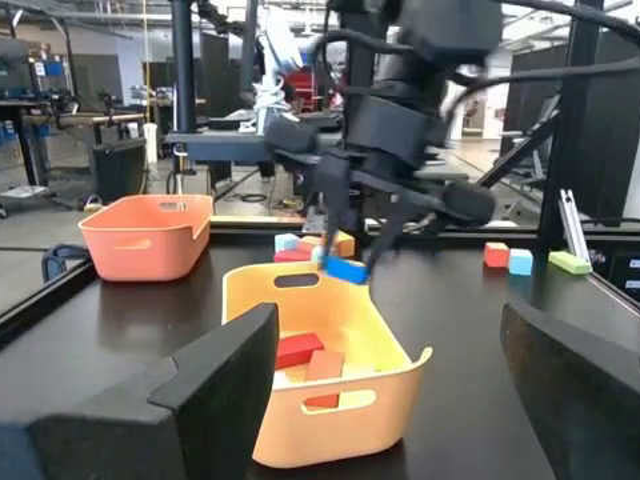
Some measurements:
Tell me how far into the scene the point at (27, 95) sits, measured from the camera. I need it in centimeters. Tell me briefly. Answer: The z-distance from the camera to the point at (27, 95) is 378.5 cm.
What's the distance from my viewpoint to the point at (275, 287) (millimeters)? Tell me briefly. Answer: Along the camera's viewing axis, the point at (275, 287) is 449 mm out.
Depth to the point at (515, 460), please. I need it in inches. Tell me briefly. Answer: Seen from the camera, the point at (515, 460) lies at a depth of 11.9 in.
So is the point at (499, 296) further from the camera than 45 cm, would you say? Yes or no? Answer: yes
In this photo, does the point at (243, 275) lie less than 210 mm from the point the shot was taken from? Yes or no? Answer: no
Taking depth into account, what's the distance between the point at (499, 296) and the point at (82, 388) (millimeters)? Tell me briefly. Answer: Measured in 3D, the distance from the point at (499, 296) to the point at (82, 388) is 489 mm.
